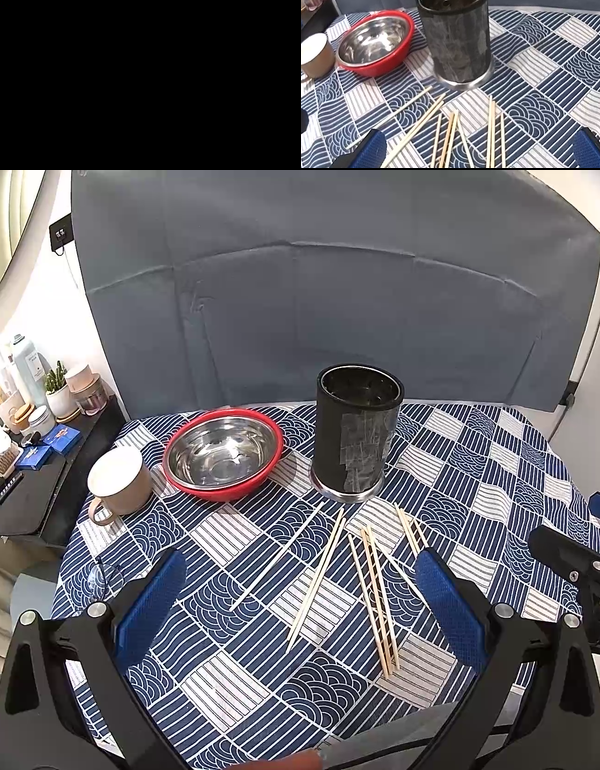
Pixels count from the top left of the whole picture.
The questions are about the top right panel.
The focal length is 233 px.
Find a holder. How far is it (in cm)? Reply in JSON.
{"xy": [456, 38], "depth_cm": 32.8}
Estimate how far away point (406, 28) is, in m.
0.462
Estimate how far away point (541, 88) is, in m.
0.396
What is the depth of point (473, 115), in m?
0.373
